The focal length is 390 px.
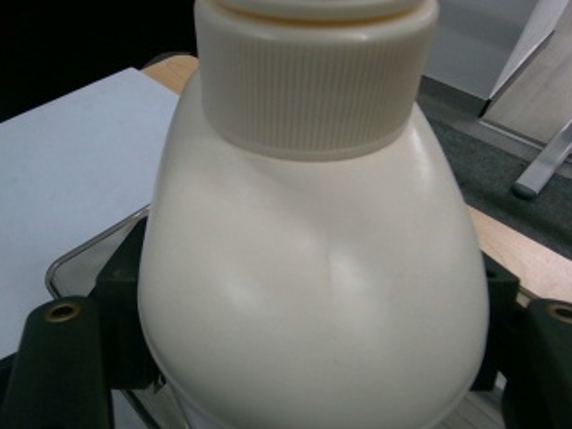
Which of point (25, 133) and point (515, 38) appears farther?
point (515, 38)

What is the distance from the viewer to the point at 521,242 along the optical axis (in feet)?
1.080

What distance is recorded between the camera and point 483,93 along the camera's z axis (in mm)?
1479

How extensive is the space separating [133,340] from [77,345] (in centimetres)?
1.7

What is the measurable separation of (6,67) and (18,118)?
3.296 feet

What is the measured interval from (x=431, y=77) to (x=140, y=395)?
164.4cm

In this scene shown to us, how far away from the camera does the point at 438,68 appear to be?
151.0cm

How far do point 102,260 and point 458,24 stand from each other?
59.94 inches

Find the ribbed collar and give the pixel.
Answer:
[315,81]

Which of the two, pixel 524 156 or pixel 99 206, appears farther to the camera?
pixel 524 156

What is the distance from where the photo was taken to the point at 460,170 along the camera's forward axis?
1318 millimetres

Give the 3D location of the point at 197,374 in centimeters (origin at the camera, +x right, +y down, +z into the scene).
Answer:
(-1.4, 2.5, 5.9)

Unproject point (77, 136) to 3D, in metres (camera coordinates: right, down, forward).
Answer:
(-0.198, -0.074, 0.352)

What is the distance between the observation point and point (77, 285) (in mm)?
171

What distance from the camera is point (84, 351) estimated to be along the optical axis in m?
0.058

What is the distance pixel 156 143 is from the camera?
35.3cm

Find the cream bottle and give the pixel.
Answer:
[311, 295]

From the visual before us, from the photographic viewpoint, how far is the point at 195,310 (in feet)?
0.197

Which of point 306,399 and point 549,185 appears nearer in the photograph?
point 306,399
